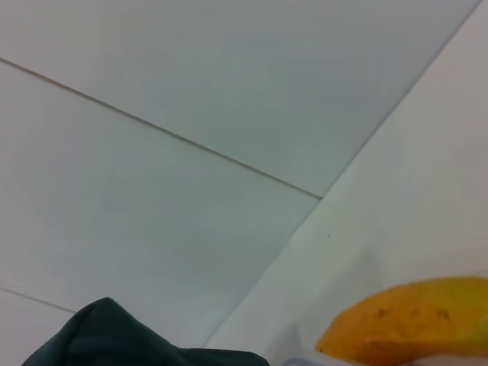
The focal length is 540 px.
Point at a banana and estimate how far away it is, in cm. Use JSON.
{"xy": [460, 316], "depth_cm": 24.1}
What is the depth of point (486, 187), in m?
0.309
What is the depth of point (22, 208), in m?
0.646
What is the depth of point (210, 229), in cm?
63.1
